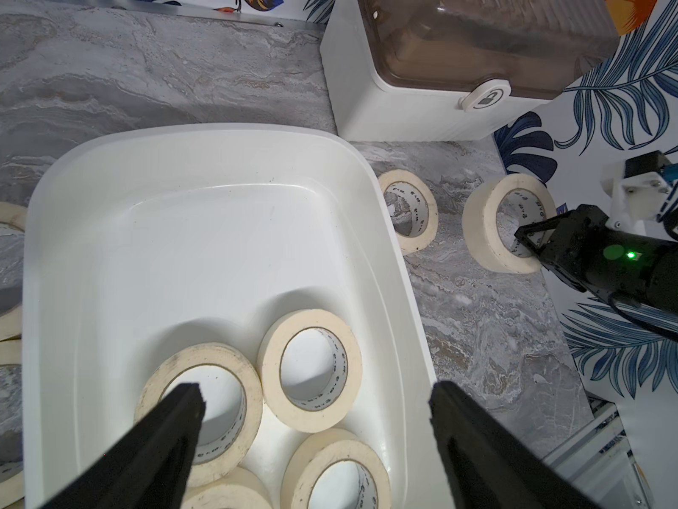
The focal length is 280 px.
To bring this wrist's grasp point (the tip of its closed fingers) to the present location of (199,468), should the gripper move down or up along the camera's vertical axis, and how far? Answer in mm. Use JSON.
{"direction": "down", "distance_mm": 135}

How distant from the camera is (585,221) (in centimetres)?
33.1

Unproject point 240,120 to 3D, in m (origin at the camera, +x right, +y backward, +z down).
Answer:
(-0.136, -0.370, -0.172)

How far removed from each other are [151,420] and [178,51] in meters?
0.44

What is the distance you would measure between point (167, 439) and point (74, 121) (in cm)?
37.6

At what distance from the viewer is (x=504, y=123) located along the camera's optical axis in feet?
1.62

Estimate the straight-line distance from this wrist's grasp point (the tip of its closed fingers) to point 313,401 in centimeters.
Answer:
25.9

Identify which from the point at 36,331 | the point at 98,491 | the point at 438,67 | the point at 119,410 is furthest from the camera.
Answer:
the point at 438,67

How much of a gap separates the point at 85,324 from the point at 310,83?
0.41m

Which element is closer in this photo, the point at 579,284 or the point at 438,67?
the point at 438,67

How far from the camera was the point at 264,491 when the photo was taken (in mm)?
288

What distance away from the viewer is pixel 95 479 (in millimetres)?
61

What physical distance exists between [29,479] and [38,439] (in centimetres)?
2.1

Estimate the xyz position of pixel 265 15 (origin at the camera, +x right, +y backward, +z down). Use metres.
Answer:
(-0.117, -0.428, -0.357)

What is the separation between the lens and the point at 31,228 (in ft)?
0.63

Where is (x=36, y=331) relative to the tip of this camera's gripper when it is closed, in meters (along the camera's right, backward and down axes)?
(-0.203, -0.086, 0.005)

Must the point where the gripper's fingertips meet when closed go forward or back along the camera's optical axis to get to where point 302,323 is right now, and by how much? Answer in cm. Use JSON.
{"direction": "forward", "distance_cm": 22.1}

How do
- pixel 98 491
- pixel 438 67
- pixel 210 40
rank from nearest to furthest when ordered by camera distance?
pixel 98 491 → pixel 438 67 → pixel 210 40

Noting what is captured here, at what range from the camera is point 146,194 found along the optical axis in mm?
299

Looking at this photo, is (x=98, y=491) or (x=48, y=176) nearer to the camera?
(x=98, y=491)

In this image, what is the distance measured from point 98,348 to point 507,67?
0.53 metres

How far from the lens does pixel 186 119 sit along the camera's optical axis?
34.0cm

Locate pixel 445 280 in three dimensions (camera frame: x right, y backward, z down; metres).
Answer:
(0.162, -0.459, 0.036)

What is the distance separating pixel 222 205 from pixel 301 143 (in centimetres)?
12.0

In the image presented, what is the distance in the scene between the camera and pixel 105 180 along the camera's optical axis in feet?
0.81

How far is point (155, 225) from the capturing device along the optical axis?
11.94 inches

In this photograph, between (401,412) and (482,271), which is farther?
(482,271)
